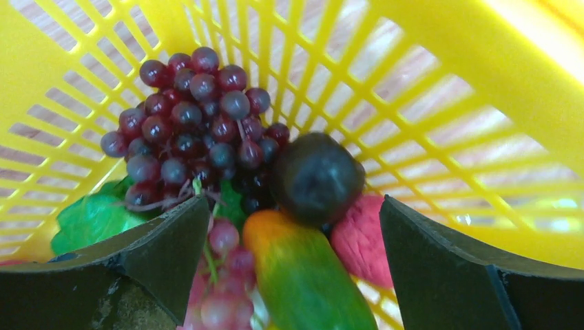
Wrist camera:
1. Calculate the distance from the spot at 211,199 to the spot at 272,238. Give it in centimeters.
about 5.5 cm
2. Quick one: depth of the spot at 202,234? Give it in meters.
about 0.140 m
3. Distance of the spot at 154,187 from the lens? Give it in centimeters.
about 20.1 cm
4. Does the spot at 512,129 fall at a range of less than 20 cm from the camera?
yes
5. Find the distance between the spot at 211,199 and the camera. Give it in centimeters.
about 21.4 cm
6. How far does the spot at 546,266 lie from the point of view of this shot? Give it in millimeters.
about 71 mm
